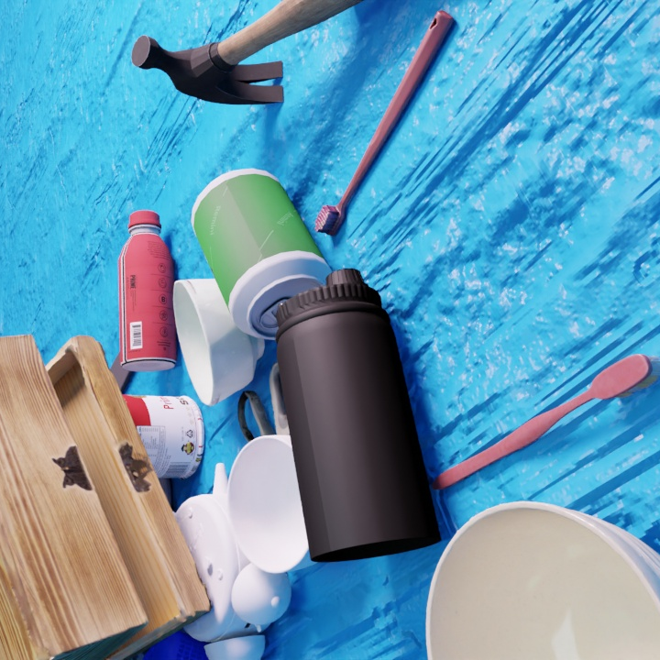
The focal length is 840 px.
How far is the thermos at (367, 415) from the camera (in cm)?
58.7
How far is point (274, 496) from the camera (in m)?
0.632
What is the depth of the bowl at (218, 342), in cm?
75.9
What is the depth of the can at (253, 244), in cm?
70.3
